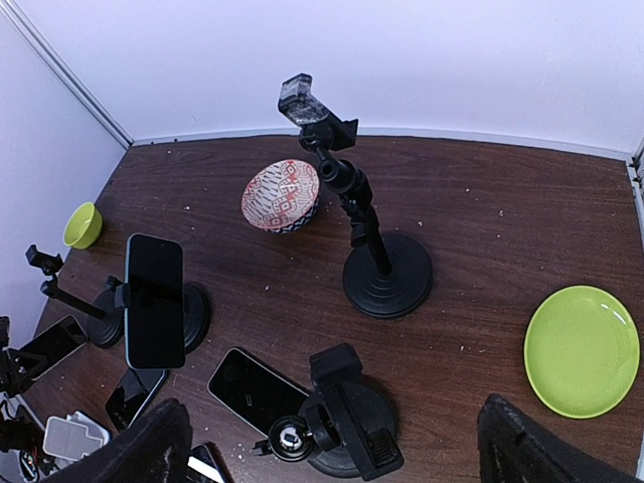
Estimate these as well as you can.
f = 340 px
Sliding the phone stand at <343, 430> over to the patterned bowl at <280, 198> would move it in the image in this vertical direction: up.
the patterned bowl at <280, 198> is the destination; in depth from the camera, the phone stand at <343, 430> goes farther
On the horizontal axis of the image, the gripper is positioned relative to the patterned bowl at <280, 198> on the right.
